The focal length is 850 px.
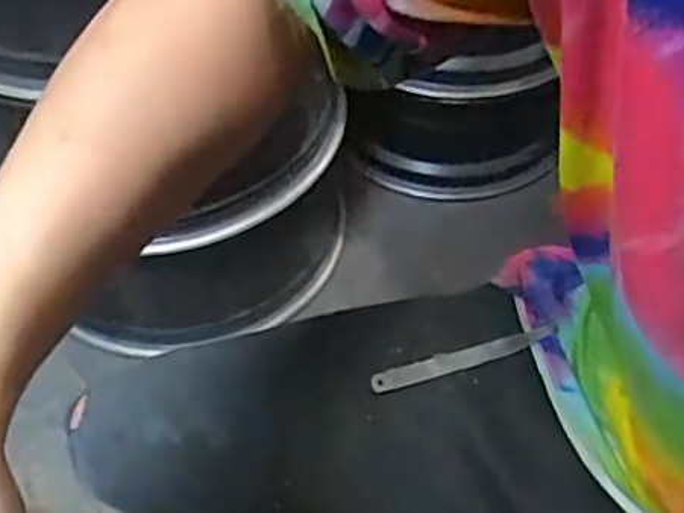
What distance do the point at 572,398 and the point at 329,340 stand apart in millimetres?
163

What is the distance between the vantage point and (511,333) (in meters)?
0.549

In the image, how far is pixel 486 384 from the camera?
531 millimetres

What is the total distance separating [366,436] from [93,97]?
0.994 feet

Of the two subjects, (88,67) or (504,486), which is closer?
(88,67)

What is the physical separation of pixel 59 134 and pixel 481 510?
34.0 centimetres

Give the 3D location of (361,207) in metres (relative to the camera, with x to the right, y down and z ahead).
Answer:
(0.028, -0.070, 1.216)

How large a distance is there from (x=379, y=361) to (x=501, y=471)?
10.1cm

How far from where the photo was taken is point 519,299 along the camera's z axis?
1.852 feet

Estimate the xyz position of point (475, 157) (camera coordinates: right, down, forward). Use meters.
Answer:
(0.195, -0.145, 1.247)

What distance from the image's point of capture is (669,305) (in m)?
0.345

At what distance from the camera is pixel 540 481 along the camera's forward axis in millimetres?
496

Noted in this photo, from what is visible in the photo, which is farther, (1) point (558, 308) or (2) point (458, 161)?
(2) point (458, 161)

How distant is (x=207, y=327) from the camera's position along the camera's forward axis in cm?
108.6

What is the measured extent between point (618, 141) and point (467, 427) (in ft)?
0.791

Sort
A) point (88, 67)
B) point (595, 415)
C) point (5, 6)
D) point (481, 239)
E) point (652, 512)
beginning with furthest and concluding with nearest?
point (481, 239)
point (5, 6)
point (595, 415)
point (652, 512)
point (88, 67)

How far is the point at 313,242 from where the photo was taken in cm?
117.8

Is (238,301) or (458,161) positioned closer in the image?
(238,301)

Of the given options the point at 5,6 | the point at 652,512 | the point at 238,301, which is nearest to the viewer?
the point at 652,512

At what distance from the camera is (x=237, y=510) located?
54.9 centimetres

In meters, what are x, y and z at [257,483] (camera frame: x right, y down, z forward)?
(-0.054, 0.144, 0.543)

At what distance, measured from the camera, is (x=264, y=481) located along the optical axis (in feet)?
1.780

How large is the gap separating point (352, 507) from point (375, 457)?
3.4 cm
